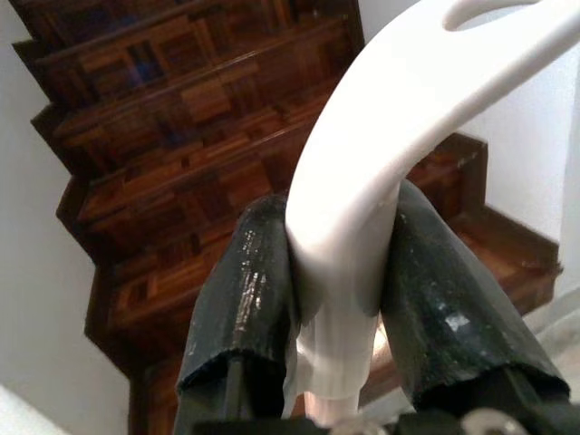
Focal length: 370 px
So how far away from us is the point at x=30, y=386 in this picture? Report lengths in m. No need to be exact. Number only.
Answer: 0.54
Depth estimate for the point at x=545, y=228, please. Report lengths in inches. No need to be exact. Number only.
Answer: 28
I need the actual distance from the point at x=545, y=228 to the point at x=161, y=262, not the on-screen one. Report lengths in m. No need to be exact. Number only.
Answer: 0.84
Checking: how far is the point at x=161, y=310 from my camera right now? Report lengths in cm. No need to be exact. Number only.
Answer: 79
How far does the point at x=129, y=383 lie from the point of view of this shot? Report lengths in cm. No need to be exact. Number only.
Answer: 80
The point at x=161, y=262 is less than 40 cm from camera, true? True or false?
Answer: false
